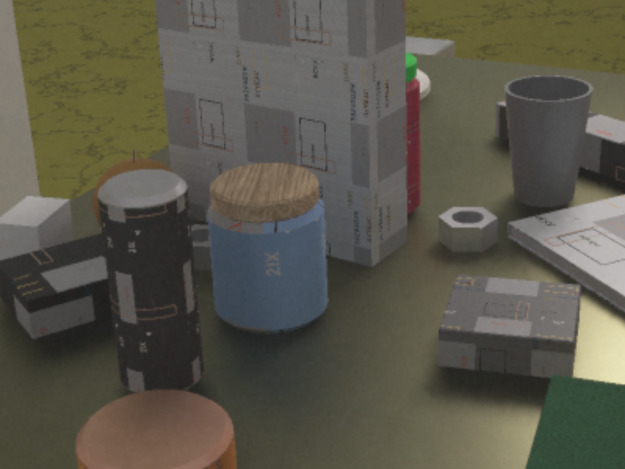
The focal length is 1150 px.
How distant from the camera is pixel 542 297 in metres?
0.750

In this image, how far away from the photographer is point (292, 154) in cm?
86.3

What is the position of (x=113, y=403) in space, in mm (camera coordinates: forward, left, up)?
(639, 111, -95)

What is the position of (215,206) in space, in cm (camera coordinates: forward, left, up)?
(75.3, 6.4, 1.9)

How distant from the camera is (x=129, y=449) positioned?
0.599 meters

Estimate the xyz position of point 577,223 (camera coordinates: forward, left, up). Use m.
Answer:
(0.888, -0.201, 0.009)

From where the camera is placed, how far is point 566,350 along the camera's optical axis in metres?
0.702

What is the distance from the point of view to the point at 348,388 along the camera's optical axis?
2.331ft

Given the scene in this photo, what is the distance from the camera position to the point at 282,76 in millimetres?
840

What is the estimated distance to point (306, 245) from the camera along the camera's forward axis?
2.469 ft

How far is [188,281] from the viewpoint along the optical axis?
686 millimetres

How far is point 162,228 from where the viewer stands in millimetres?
658
